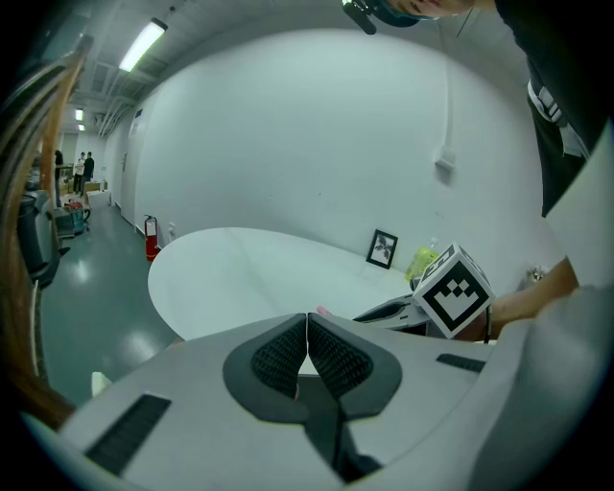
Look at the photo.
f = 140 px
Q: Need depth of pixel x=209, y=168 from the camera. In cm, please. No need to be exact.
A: Its depth is about 83 cm.
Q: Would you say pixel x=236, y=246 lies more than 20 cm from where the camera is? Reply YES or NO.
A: YES
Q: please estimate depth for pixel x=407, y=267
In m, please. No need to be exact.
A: It's 0.63 m away.
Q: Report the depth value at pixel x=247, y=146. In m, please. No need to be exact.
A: It's about 0.73 m away.
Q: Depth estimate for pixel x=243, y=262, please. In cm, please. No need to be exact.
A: I'd estimate 34 cm.
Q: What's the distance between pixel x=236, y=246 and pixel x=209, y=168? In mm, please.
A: 809 mm or so.
